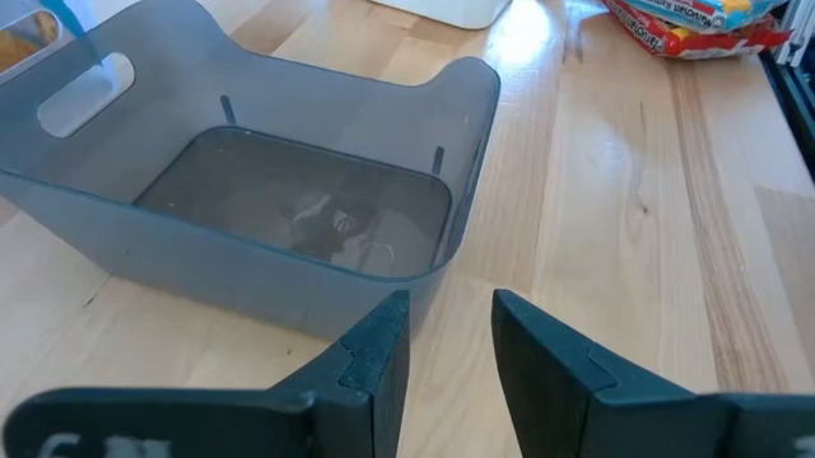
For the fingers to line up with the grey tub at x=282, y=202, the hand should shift 9 cm to the left.
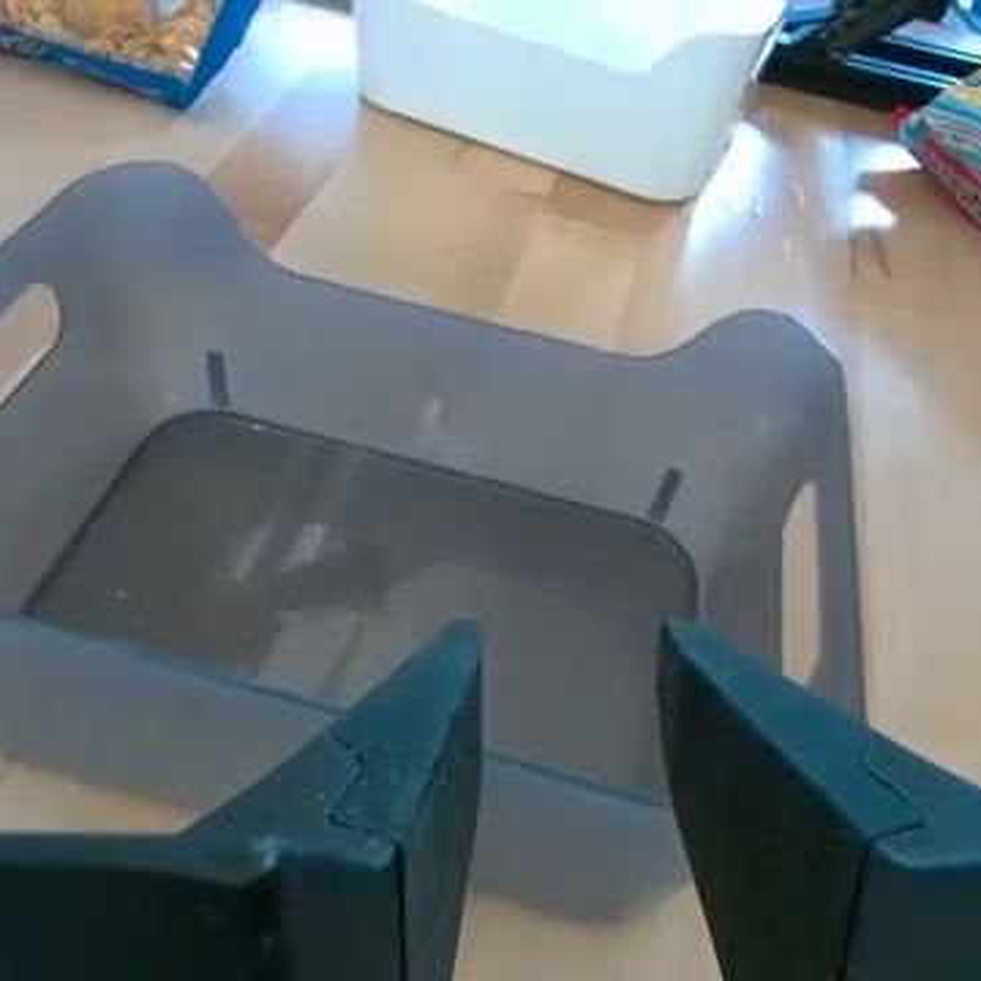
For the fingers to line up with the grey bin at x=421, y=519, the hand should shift 3 cm to the left.
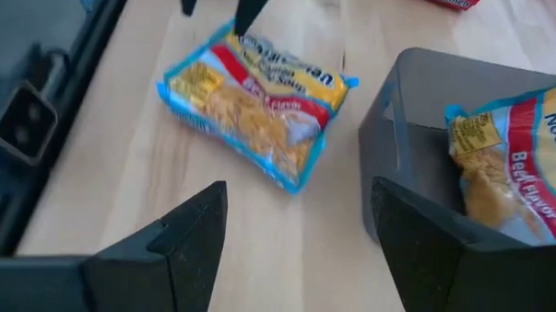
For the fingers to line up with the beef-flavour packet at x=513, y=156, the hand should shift 16 cm to the right.
